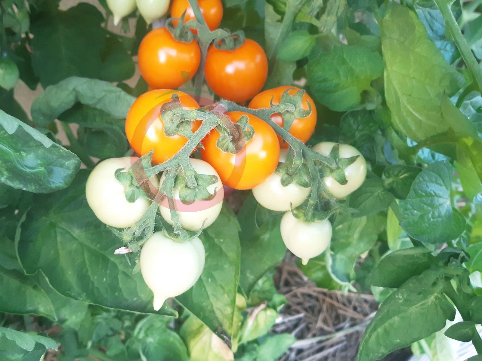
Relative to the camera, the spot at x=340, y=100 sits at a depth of 0.276 meters.
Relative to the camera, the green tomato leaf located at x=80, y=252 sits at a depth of 0.290 meters.
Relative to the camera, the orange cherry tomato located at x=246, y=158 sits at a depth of 0.239 meters.
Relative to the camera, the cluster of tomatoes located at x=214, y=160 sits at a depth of 0.246 meters.
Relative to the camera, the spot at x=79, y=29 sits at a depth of 0.353 meters.
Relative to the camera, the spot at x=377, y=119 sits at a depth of 0.290 meters.
